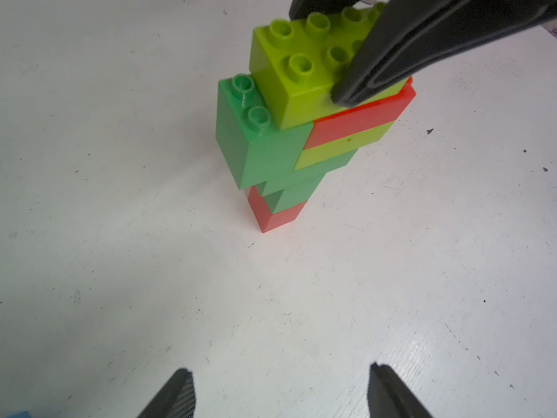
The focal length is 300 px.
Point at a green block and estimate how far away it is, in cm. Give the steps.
Pixel: (260, 151)
Opposite edges: (246, 75), (279, 177)
Span in the image = √((279 - 246)² + (177 - 75)²) = 107 px
True span ≈ 4.8 cm
Depth = focal length × true span / span in the image = 300 × 4.8 / 107 = 13.5 cm
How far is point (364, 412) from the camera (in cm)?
21.8
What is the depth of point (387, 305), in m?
0.253
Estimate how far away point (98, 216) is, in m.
0.223
